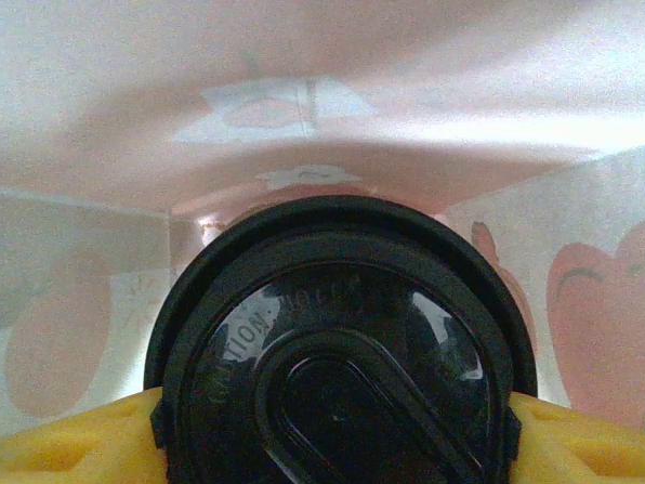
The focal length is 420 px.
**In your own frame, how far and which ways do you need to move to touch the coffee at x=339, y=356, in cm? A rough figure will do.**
right by 0 centimetres / up by 2 centimetres / back by 0 centimetres

